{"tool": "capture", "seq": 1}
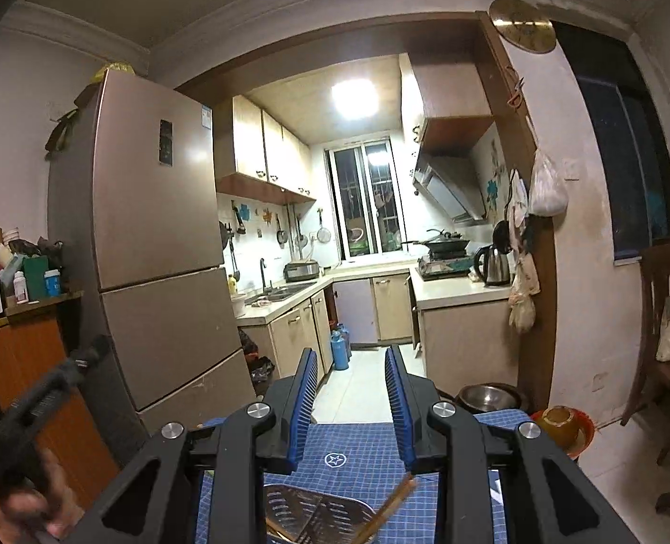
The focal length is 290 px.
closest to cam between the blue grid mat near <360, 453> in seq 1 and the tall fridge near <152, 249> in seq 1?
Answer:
blue grid mat
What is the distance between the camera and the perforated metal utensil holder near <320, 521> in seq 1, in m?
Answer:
0.25
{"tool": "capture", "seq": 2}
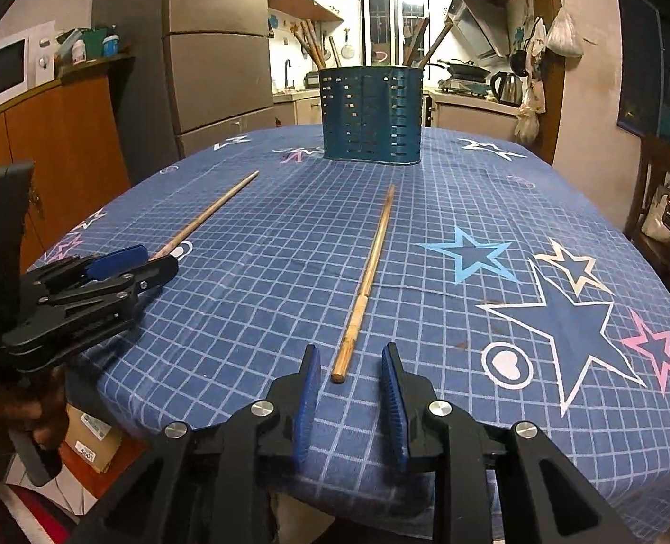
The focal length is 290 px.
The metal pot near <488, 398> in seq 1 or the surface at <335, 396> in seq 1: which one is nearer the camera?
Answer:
metal pot near <488, 398> in seq 1
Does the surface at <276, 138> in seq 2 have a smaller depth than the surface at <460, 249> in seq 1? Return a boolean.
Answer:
True
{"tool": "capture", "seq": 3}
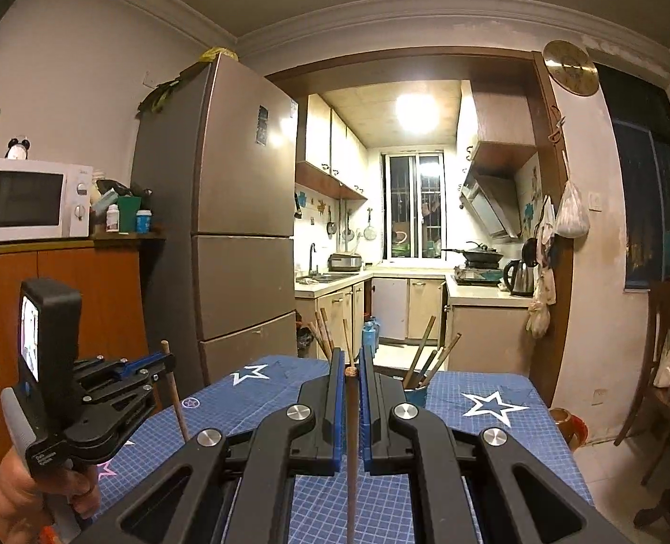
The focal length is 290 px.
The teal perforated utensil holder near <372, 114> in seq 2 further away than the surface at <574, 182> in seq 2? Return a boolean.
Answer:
False
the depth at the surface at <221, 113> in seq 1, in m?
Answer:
1.68
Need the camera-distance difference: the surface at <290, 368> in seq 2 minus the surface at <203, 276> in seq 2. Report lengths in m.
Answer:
-0.07
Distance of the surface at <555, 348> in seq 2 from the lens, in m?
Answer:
0.12
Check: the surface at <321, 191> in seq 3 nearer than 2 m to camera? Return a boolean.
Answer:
False
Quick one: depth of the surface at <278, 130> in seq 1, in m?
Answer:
2.39
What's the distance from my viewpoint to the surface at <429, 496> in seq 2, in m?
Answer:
0.08
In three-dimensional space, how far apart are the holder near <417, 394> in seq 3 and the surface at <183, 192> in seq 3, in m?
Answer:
0.95
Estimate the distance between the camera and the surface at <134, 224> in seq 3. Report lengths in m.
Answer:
0.85
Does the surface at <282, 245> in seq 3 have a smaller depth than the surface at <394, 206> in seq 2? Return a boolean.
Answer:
False
